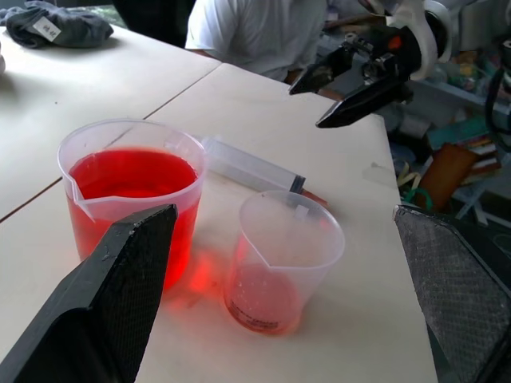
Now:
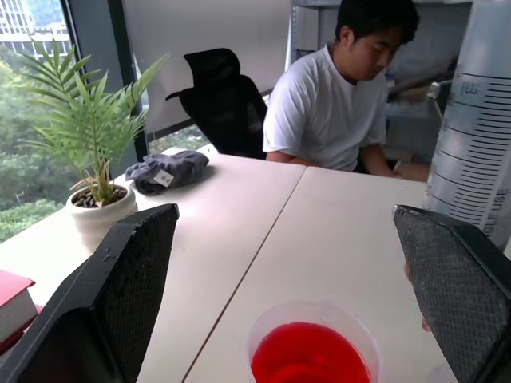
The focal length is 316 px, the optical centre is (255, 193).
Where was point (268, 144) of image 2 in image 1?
[192, 40]
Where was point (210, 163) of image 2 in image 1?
[114, 36]
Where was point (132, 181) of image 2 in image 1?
[5, 28]
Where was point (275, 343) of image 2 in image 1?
[112, 165]
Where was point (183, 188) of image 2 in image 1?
[74, 50]
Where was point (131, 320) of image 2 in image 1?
on the gripper
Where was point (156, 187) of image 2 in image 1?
[38, 39]
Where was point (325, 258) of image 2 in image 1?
[213, 137]
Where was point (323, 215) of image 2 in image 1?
[225, 105]
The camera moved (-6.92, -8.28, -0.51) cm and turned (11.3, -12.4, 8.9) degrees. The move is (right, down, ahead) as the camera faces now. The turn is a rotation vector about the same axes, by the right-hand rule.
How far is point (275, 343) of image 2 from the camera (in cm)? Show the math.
In image 1: (112, 165)
Lens distortion: small
Without the rotation = (112, 165) rotated by (-11.3, 12.4, -8.9) degrees = (190, 243)
Shift in y = 243 - 343 = -100 px
Pixels from centre = 243 - 193 = 50 px
Depth = (focal length * move down - pixels from centre * move ahead) / shift = (316 * (-8.28) - 50 * (-0.51)) / (-100) = (-2616.48 - (-25.5)) / (-100) = -2590.98 / (-100) = 25.9 cm
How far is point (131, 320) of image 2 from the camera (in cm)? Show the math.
In image 1: it moves with the camera, so can't triangulate
Depth by eye ~ 6.8 cm
